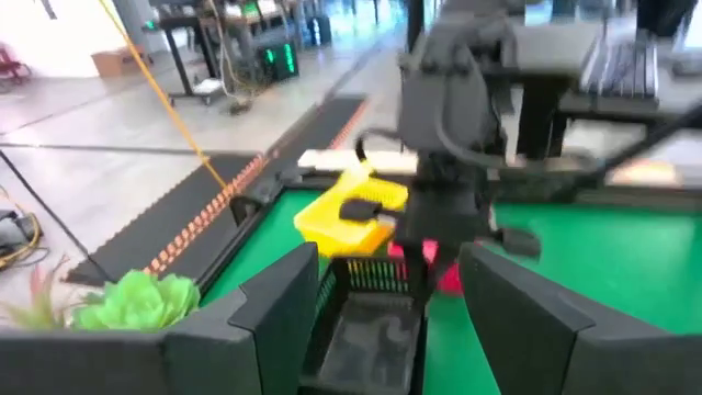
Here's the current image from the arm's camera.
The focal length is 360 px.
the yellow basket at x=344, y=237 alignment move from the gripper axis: It's 1 inch left and 6 inches down.
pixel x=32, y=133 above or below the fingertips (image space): Above.
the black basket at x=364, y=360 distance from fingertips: 13 inches.
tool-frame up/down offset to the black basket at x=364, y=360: It's 10 inches down.
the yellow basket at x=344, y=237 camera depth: 19 inches.
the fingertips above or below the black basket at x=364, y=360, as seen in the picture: Above.
